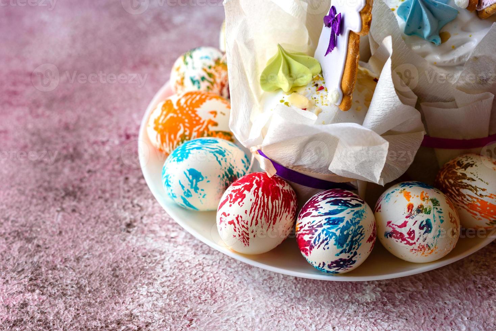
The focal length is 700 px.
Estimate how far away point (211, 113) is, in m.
0.486
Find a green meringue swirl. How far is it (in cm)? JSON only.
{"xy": [289, 71], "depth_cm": 43.2}
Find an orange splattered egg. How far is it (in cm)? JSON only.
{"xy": [189, 120], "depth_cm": 48.3}
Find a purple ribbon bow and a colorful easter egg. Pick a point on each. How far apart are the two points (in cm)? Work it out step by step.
Purple ribbon bow: at (333, 27), depth: about 41.0 cm
Colorful easter egg: at (203, 172), depth: about 44.5 cm
Offset across the image: about 11.7 cm
Depth offset = 44.5 - 41.0 = 3.5 cm
Distance = sqrt(offset across the image^2 + depth offset^2) = sqrt(11.7^2 + 3.5^2) = 12.2 cm
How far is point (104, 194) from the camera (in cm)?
51.9
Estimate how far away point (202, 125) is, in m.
0.483
